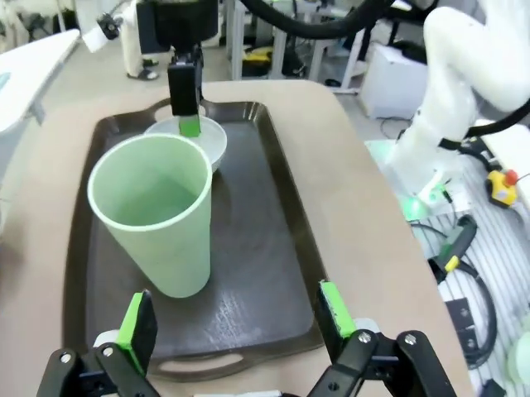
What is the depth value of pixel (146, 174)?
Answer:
~0.247 meters
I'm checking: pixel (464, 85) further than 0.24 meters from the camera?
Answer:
yep
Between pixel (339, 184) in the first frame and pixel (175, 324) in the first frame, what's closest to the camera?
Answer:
pixel (175, 324) in the first frame
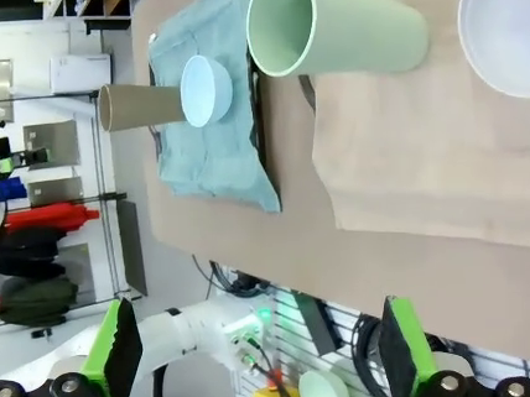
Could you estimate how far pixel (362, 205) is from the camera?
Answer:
~0.503 meters
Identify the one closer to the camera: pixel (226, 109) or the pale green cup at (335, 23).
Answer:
the pale green cup at (335, 23)
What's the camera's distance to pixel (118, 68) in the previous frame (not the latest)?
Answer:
~2.288 meters
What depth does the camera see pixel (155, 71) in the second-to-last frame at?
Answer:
~2.239 meters
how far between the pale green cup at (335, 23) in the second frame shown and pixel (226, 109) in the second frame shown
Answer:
~0.385 meters
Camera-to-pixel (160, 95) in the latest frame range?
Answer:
~0.800 meters
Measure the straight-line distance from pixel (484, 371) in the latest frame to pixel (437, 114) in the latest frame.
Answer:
~0.386 meters
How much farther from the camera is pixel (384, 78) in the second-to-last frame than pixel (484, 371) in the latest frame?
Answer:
1.233 meters
